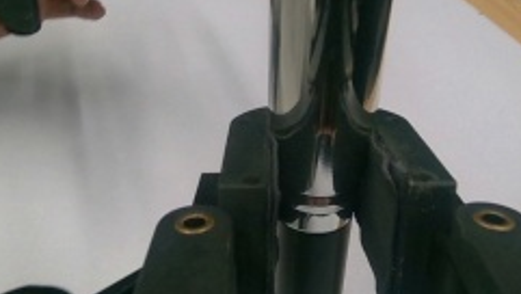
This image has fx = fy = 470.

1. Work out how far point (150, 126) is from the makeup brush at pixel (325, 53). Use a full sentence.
Point (150, 126) and the makeup brush at pixel (325, 53) sit about 0.290 m from each other.
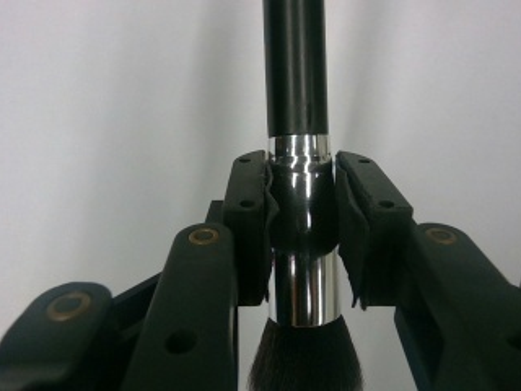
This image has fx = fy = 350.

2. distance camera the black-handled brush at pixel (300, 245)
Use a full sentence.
The black-handled brush at pixel (300, 245) lies at roughly 0.093 m from the camera.
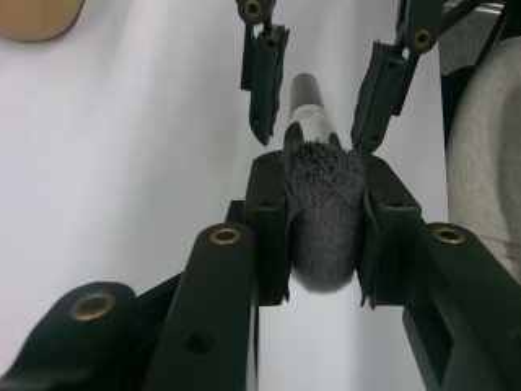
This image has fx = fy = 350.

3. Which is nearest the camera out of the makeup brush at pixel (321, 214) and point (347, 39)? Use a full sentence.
Of the makeup brush at pixel (321, 214) and point (347, 39), the camera is closer to the makeup brush at pixel (321, 214).
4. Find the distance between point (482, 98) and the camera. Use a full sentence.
The distance from the camera to point (482, 98) is 0.263 m.
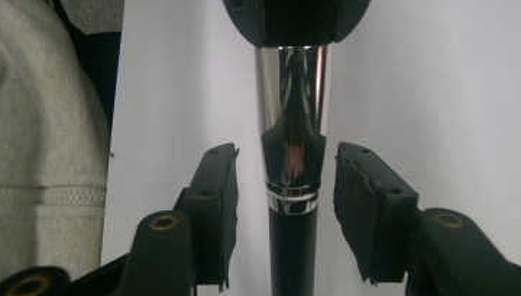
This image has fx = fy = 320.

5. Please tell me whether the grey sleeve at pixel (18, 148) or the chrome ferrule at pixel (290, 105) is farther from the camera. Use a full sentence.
Given the grey sleeve at pixel (18, 148) and the chrome ferrule at pixel (290, 105), the farther one from the lens is the grey sleeve.
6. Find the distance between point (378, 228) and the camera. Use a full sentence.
In this image, the depth of point (378, 228) is roughly 0.073 m.
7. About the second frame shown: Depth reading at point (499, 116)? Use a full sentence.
The estimated depth of point (499, 116) from the camera is 0.175 m.
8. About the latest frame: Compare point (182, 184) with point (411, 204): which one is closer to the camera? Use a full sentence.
Comparing how far point (182, 184) and point (411, 204) are from the camera, the nearer is point (411, 204).
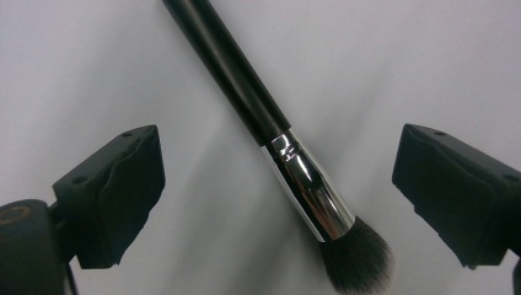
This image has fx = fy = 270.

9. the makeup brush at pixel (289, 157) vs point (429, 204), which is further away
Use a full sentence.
Between the makeup brush at pixel (289, 157) and point (429, 204), the object deeper in the scene is the makeup brush at pixel (289, 157).
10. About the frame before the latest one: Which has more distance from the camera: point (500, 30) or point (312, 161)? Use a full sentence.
Between point (312, 161) and point (500, 30), the greater distance from the camera belongs to point (500, 30).
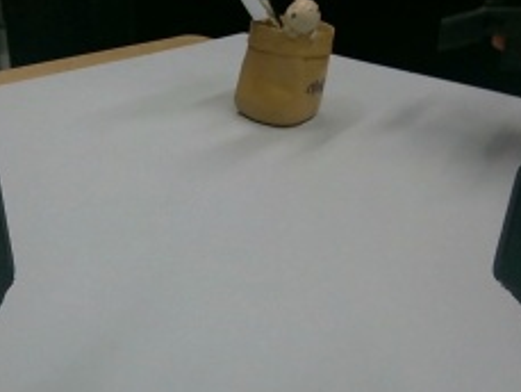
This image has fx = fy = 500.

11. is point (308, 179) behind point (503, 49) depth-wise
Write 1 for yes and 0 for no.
0
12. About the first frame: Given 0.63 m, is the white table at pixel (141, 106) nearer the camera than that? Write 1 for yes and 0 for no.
1
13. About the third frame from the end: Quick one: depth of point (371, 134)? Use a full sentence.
The range from the camera to point (371, 134) is 0.188 m.
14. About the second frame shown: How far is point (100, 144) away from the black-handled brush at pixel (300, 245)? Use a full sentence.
The black-handled brush at pixel (300, 245) lies at a distance from point (100, 144) of about 0.133 m.
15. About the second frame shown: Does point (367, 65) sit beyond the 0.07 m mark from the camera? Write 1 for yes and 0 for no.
1
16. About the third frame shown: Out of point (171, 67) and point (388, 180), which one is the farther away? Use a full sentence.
As for point (171, 67) and point (388, 180), the farther away is point (171, 67).
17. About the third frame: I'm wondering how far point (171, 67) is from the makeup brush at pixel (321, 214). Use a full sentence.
Going straight from the makeup brush at pixel (321, 214) to point (171, 67) covers 0.198 m.
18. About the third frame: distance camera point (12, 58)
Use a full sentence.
Relative to the camera, point (12, 58) sits at a depth of 0.249 m.
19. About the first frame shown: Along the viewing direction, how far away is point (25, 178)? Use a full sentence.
The distance between the lens and point (25, 178) is 0.318 m.
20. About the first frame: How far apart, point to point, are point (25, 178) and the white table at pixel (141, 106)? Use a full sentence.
The distance separating point (25, 178) and the white table at pixel (141, 106) is roughly 0.096 m.
